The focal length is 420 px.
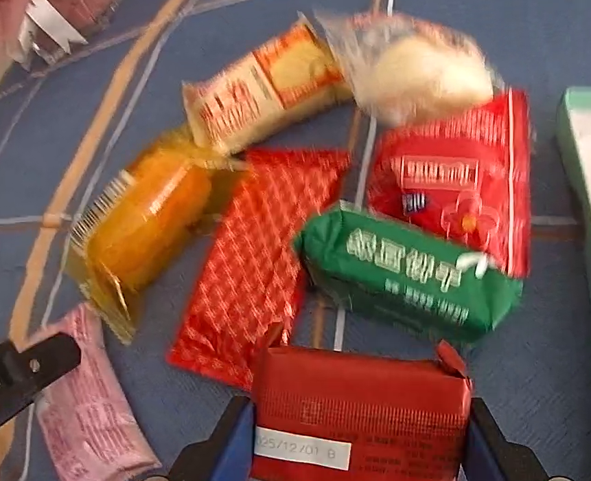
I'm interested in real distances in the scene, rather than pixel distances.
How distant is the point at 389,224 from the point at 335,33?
102 millimetres

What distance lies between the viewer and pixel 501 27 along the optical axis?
0.222 metres

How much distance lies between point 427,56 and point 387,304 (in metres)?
0.101

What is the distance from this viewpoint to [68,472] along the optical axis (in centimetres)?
15.8

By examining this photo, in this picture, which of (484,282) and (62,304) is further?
(62,304)

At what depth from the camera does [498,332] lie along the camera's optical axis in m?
0.150

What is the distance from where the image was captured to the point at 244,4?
325 mm

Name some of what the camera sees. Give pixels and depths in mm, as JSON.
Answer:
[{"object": "dark red packet", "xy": [360, 431], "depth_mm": 100}]

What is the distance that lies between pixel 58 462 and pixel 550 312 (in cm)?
23.6

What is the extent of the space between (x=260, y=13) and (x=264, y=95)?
0.469 feet

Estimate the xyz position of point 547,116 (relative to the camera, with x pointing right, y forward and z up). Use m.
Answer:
(0.127, 0.184, 0.069)

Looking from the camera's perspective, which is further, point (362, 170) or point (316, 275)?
point (362, 170)

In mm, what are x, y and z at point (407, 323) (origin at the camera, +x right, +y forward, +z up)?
(41, 150, -31)

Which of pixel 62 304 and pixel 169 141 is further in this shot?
pixel 62 304

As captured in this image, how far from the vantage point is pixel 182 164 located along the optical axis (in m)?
0.201

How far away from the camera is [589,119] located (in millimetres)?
162

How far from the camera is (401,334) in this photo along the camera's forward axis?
163mm

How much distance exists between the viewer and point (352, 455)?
0.323ft
